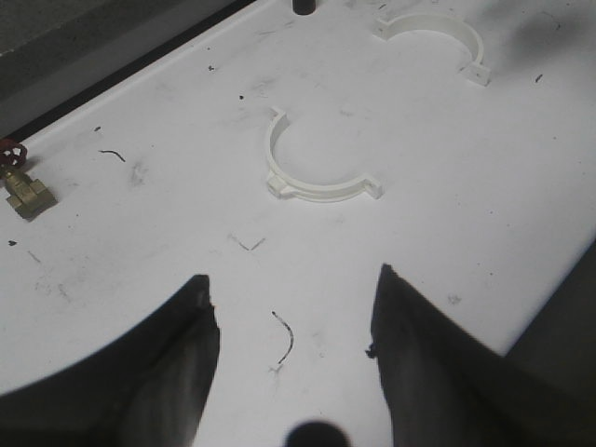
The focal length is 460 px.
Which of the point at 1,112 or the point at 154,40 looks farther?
the point at 154,40

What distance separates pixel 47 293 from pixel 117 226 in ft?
0.265

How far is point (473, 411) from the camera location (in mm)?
69

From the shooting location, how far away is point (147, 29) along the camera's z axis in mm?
528

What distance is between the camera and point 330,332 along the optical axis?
36.8 cm

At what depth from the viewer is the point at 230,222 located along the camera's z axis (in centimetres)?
42.8

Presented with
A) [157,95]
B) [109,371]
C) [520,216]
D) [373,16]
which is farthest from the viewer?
[373,16]

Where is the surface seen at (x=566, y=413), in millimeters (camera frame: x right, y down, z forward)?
(37, 29, 63)

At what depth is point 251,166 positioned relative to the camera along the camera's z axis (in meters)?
0.463

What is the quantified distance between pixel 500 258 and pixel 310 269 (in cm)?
16.3

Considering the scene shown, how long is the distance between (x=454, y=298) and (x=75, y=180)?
378mm

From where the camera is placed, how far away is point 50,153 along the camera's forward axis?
0.485 meters

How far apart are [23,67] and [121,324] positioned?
0.273 meters

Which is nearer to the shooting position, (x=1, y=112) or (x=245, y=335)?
(x=245, y=335)

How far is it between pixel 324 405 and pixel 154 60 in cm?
43.6

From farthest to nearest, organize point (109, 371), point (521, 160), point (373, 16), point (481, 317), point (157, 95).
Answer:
point (373, 16), point (157, 95), point (521, 160), point (481, 317), point (109, 371)

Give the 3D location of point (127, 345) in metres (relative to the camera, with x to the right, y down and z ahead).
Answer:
(-0.030, 0.025, 0.081)

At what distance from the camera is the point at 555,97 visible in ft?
1.615

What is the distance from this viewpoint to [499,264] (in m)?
0.392

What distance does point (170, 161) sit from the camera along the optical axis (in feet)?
1.546

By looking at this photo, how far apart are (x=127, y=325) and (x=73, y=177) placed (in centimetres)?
17.6

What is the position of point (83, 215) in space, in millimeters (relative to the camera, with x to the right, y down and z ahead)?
(-207, 12, 441)

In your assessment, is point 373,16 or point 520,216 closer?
point 520,216
